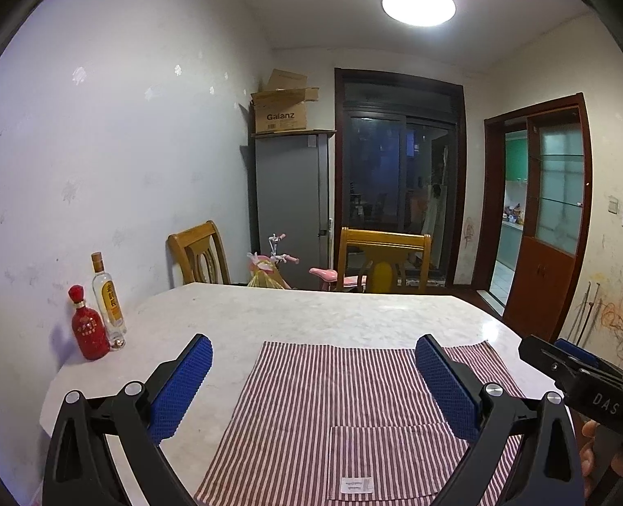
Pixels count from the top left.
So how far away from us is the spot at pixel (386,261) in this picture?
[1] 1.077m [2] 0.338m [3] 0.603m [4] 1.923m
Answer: 1
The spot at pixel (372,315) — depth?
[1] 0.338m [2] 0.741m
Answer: 2
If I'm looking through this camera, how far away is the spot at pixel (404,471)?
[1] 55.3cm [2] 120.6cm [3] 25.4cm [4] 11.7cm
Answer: 3
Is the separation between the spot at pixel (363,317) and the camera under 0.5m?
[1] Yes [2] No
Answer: 2
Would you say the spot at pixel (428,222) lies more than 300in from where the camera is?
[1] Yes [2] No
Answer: 2
